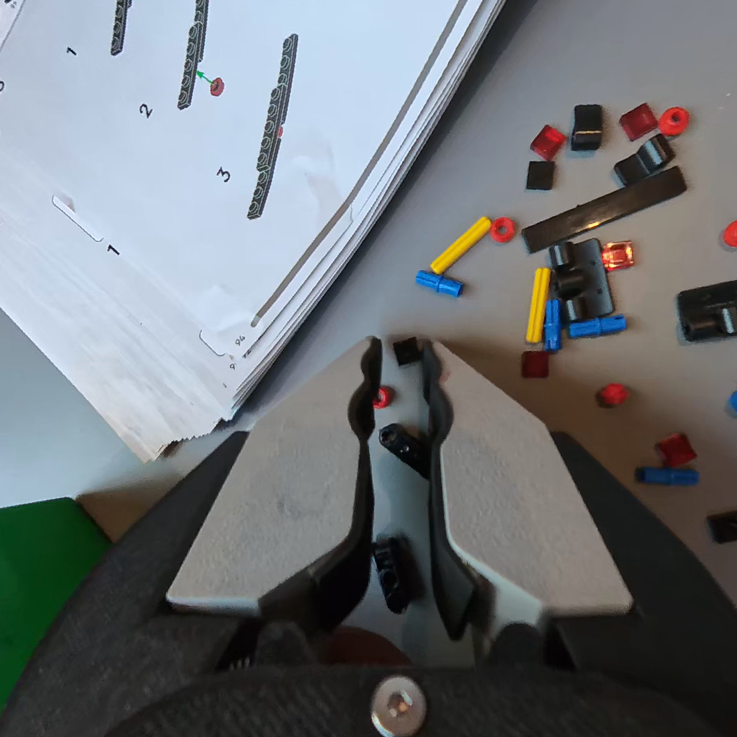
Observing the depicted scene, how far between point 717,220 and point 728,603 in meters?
0.118

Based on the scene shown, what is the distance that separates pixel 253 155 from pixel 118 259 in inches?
2.57

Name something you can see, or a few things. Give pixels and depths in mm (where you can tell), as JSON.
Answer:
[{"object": "red stud", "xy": [382, 397]}, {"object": "open instruction booklet", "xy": [212, 78], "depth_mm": 164}, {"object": "small black square tile", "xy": [406, 350], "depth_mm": 154}]

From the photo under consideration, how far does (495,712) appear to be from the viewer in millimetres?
47

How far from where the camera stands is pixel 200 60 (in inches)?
6.52

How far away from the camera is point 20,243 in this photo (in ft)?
0.641

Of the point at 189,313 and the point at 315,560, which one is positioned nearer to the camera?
the point at 315,560

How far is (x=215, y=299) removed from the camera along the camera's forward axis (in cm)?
16.2

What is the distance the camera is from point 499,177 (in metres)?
0.149

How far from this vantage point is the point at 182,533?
0.247 ft

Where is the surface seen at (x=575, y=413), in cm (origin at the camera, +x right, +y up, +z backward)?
(6.7, -1.5, -14.1)

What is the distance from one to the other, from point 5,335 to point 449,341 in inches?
7.22

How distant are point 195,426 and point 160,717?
12.5 centimetres

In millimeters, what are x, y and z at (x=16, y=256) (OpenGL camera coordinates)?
(-138, 43, -196)

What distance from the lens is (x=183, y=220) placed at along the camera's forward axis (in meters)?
0.170

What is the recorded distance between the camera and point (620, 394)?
131mm

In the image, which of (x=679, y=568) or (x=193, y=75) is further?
(x=193, y=75)

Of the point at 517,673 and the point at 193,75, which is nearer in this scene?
the point at 517,673
